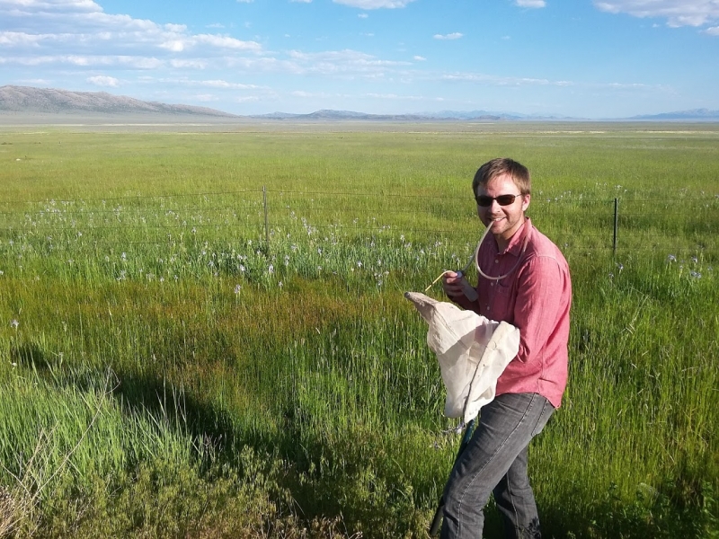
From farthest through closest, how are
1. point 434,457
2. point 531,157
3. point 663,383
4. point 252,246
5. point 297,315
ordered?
point 531,157 → point 252,246 → point 297,315 → point 663,383 → point 434,457

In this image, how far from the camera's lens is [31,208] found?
1463cm

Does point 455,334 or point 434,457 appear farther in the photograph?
point 434,457

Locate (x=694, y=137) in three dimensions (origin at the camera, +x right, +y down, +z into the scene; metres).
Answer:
(36.36, -14.30, 68.62)

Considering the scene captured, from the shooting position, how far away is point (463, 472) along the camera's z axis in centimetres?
226

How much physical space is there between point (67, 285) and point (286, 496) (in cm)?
488

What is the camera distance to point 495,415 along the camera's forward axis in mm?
2316

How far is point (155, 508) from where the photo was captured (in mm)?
2830

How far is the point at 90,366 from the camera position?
460cm

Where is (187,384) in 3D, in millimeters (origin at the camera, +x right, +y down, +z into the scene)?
(-1161, 773, 4262)

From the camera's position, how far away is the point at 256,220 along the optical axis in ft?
40.8

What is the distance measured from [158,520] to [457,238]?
8.43 meters

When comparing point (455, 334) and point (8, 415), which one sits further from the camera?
point (8, 415)

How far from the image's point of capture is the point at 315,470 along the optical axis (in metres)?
3.43

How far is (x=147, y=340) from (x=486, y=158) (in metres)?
33.3

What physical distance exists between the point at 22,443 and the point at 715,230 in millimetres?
12013

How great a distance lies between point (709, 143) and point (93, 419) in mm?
60321

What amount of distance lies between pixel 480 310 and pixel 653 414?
1.87 metres

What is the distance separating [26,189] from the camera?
18734mm

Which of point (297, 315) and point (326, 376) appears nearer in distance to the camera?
point (326, 376)

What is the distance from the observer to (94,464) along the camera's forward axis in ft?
10.7

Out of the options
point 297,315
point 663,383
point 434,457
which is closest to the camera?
point 434,457

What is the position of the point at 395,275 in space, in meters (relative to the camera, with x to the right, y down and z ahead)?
(0.40, 0.07, 7.18)
